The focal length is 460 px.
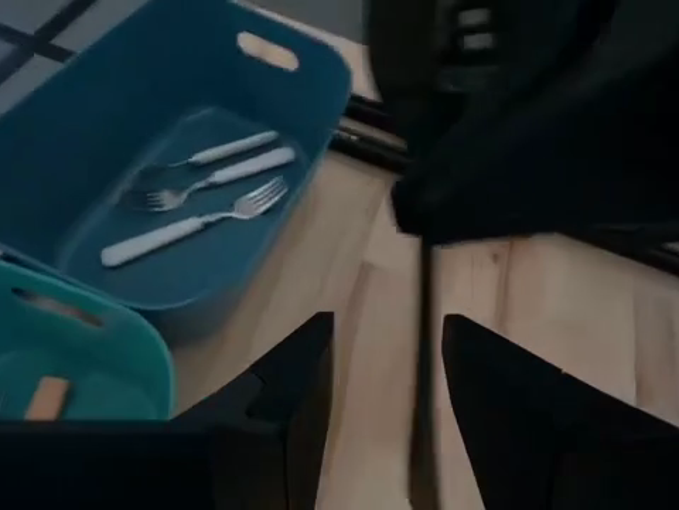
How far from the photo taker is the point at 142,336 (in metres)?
0.258

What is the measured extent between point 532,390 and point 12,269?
277 mm

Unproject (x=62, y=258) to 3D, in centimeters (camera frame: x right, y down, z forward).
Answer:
(-22.1, 0.3, 37.2)

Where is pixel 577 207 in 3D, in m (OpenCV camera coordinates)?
(0.053, -0.010, 0.099)

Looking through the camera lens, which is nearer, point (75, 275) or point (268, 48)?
point (75, 275)

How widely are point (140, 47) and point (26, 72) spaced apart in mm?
1537

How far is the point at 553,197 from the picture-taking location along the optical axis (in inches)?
3.82

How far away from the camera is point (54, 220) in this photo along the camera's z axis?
0.363 m

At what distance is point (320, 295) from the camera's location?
406 mm

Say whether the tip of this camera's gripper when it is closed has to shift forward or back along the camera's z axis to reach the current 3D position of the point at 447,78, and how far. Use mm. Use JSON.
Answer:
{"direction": "forward", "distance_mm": 57}

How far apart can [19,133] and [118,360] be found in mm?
166

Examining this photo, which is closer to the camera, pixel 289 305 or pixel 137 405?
pixel 137 405

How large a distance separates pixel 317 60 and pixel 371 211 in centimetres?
14.9

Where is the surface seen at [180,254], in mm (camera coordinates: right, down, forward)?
(-137, -1, 399)

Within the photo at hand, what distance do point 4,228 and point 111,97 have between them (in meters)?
0.133

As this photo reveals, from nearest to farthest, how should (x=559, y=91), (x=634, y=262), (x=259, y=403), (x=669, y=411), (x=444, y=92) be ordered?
(x=259, y=403) < (x=559, y=91) < (x=444, y=92) < (x=669, y=411) < (x=634, y=262)

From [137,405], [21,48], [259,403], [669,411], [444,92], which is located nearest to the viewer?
[259,403]

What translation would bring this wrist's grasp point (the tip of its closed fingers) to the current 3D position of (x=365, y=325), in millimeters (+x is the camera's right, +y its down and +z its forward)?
(10, 41, 290)

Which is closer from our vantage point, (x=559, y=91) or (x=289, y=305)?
(x=559, y=91)

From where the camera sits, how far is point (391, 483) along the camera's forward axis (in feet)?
1.112

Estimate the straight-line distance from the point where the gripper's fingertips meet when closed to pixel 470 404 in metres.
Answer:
0.026

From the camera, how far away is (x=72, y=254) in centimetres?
37.8

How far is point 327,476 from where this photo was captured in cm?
33.4

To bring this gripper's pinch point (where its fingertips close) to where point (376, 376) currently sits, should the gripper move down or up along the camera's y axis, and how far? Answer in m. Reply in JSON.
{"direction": "down", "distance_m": 0.080}

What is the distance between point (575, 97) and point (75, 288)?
0.254 meters

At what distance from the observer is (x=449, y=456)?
0.355 m

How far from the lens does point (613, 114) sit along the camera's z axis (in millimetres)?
92
